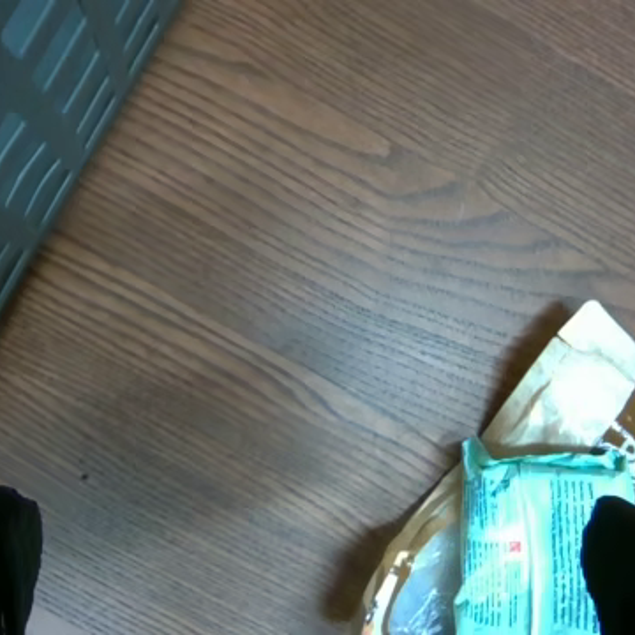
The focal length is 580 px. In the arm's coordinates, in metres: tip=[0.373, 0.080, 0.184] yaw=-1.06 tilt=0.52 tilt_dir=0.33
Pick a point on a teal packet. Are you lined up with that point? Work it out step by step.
Teal packet: at (530, 494)
Where the gripper would land: (266, 406)
Error right in the picture: about 0.115 m
Error up in the picture: about -0.035 m
Picture right, in the arm's axes = (cos(yaw), sin(yaw)) = (cos(-1.06), sin(-1.06)) = (0.489, -0.872)
Picture up, in the arm's axes = (-sin(yaw), cos(yaw)) = (0.872, 0.489)
Move = error right * picture right + error up * picture up = 0.115 * (0.489, -0.872) + (-0.035) * (0.872, 0.489) = (0.026, -0.117) m
Goal = tip + move = (0.373, 0.080) + (0.026, -0.117) = (0.399, -0.037) m
Distance to move = sqrt(0.026^2 + (-0.117)^2) = 0.120 m
Lined up (within 0.02 m)? 0.120 >= 0.02, so no
